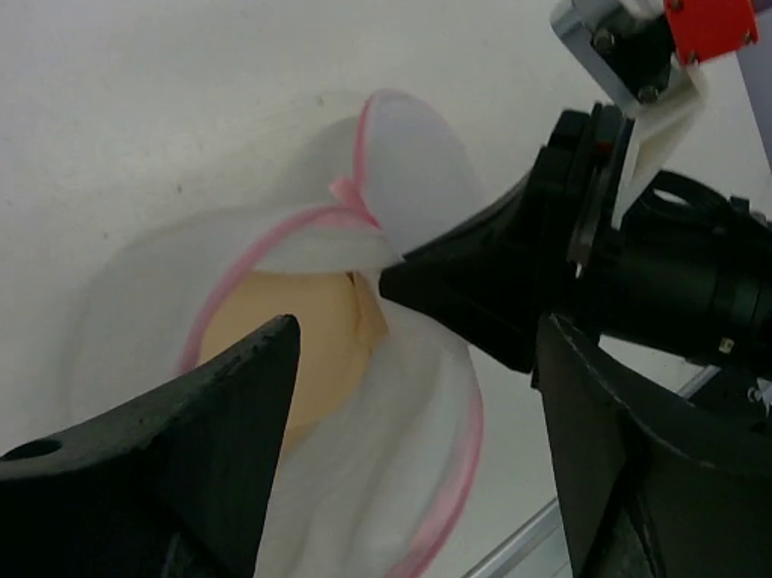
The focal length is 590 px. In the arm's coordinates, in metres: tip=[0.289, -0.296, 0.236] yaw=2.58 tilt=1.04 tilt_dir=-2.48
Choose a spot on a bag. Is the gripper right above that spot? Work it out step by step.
Bag: pixel (413, 400)
Spot straight below the gripper: (270, 304)
Error right in the image ≈ 0.064 m
Error up in the image ≈ -0.047 m
Image right, in the arm's axes = (cos(yaw), sin(yaw)) = (cos(2.58), sin(2.58)) = (-0.846, 0.533)
Image up, in the arm's axes = (-sin(yaw), cos(yaw)) = (-0.533, -0.846)
Move = error right × image right + error up × image up = 0.064 × (-0.846, 0.533) + (-0.047) × (-0.533, -0.846) = (-0.029, 0.074) m
Goal = tip + move = (0.289, -0.296) + (-0.029, 0.074) = (0.260, -0.222) m
Distance to move = √((-0.029)² + 0.074²) = 0.079 m
Lined up (within 0.02 m)? 0.079 ≥ 0.02, so no
